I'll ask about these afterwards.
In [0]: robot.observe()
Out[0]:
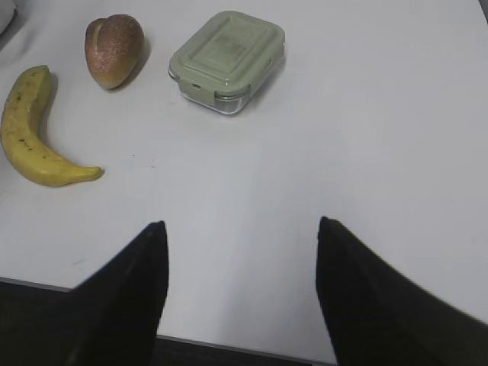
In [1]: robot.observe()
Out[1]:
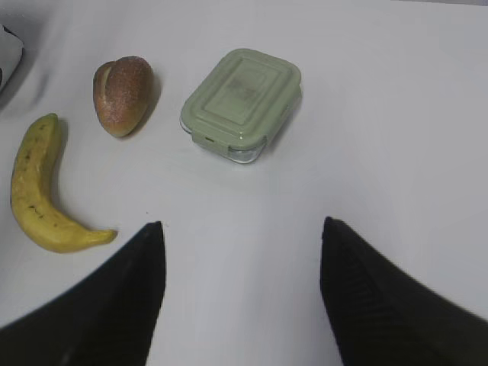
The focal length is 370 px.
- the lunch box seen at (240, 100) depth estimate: 0.411 m.
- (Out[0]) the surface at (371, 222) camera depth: 0.376 m.
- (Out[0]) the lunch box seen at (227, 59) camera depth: 0.431 m.
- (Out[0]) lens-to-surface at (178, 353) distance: 0.311 m.
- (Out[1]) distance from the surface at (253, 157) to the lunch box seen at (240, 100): 0.065 m.
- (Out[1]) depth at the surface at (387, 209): 0.394 m.
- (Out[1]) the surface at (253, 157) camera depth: 0.413 m.
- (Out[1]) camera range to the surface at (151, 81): 0.470 m.
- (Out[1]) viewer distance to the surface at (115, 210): 0.408 m.
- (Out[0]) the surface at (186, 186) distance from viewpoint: 0.399 m.
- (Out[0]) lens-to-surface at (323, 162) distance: 0.419 m.
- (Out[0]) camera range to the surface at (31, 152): 0.379 m.
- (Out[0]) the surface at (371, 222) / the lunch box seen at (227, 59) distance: 0.238 m.
